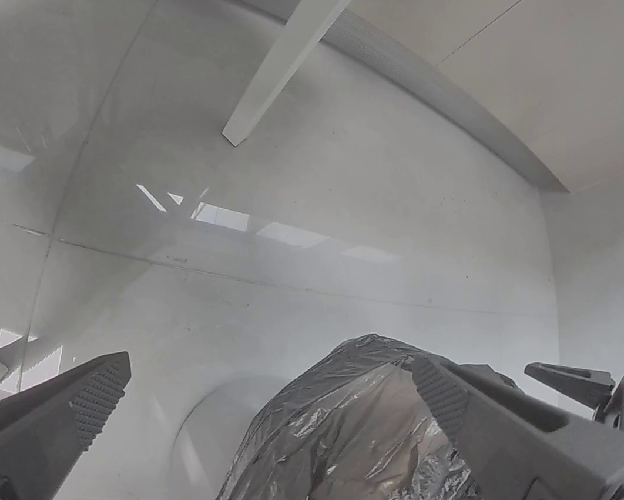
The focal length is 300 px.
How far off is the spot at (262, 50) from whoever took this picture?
42 cm
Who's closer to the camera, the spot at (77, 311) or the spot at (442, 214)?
The spot at (77, 311)
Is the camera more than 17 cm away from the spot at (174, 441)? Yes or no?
Yes
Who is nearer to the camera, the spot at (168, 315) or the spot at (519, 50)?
The spot at (168, 315)
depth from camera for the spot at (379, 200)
49 cm
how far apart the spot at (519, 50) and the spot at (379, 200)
38 cm
